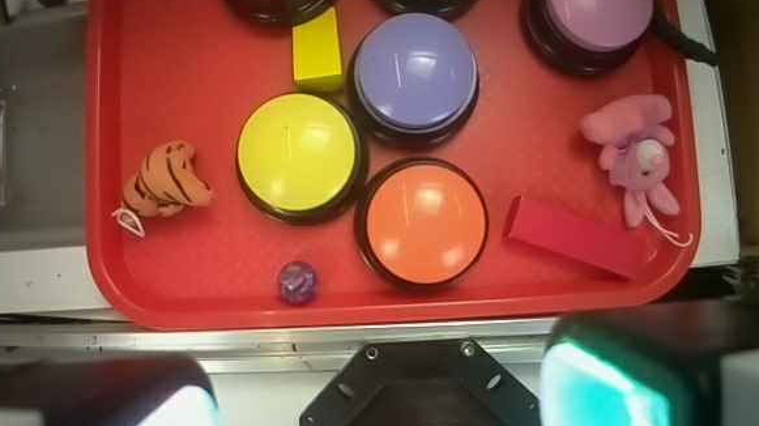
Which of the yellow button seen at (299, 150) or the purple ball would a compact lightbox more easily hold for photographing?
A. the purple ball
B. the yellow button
A. the purple ball
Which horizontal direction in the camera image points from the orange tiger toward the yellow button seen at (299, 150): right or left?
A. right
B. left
A. right
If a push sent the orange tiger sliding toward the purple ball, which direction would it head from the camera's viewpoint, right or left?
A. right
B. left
A. right
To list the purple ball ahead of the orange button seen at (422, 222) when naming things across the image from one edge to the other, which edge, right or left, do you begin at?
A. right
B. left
B. left
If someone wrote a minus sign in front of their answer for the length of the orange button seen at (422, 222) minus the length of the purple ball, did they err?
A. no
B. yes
B. yes
